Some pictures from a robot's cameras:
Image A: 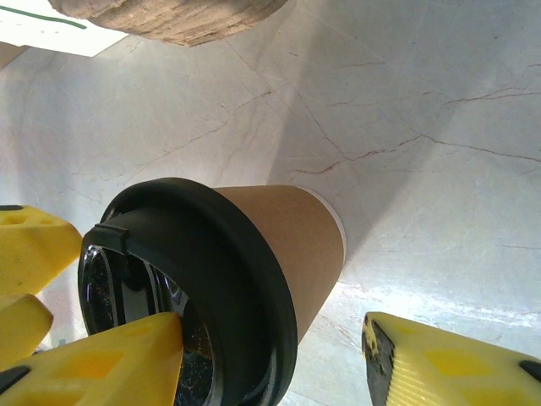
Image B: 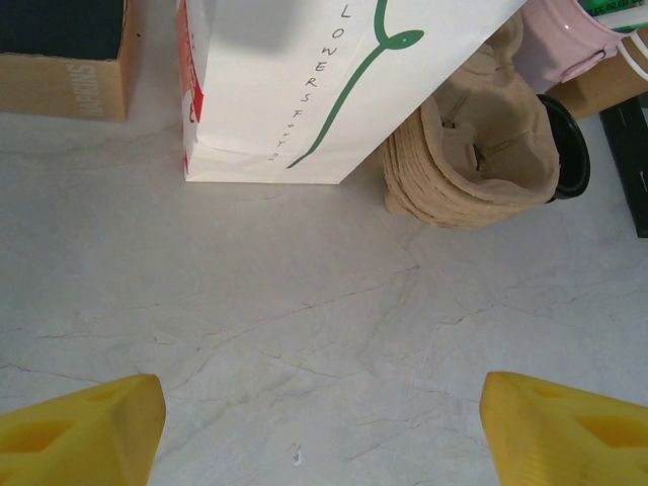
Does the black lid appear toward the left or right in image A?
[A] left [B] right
A

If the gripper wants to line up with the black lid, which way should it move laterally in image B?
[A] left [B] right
B

